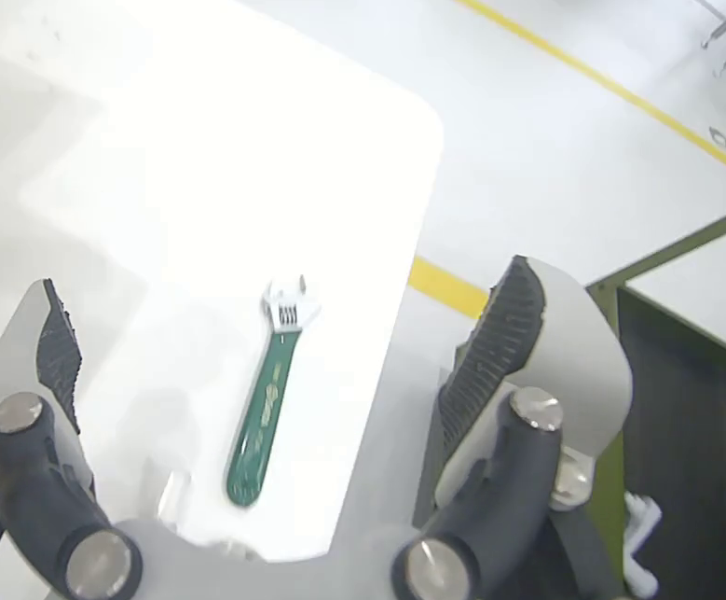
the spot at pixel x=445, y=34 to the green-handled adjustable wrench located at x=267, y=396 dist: 71.8 inches.
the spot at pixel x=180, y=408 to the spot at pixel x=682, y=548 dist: 27.4 inches.
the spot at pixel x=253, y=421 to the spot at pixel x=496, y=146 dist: 58.6 inches.
